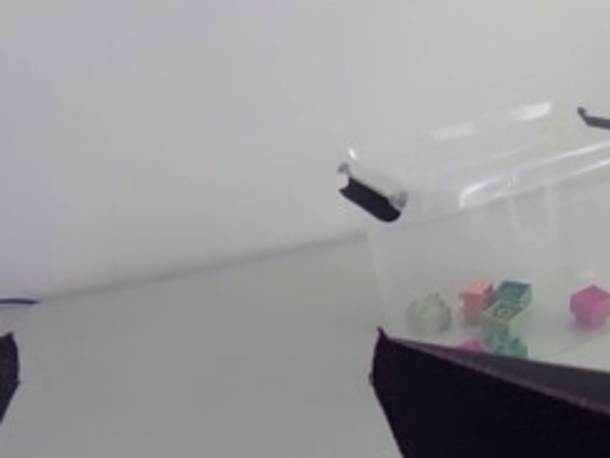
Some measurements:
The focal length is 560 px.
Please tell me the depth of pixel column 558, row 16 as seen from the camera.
From the lens, pixel column 558, row 16 is about 75.9 centimeters away.
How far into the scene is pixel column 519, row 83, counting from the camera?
Pixel column 519, row 83 sits 77.9 centimeters from the camera.
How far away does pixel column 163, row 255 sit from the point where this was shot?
The distance between the lens and pixel column 163, row 255 is 76.8 centimeters.
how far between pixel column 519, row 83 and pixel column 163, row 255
A string stretched from pixel column 519, row 83 to pixel column 163, row 255 would measure 57.6 centimeters.
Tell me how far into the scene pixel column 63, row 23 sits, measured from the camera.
In this image, the depth of pixel column 63, row 23 is roughly 65.3 centimeters.
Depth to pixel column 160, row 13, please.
Pixel column 160, row 13 is at a depth of 67.3 centimeters.
